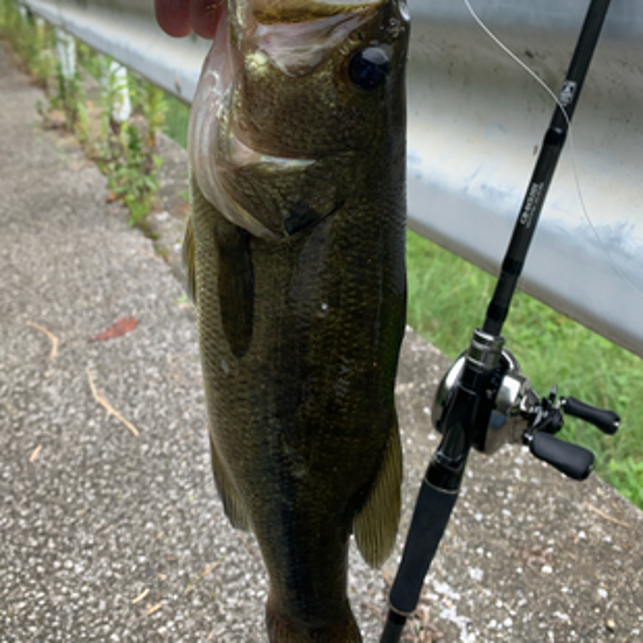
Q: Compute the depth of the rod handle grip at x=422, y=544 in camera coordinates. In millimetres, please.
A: 524 mm.
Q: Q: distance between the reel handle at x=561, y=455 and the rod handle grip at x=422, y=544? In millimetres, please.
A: 104 mm.
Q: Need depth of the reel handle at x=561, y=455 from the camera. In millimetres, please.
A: 487 mm.
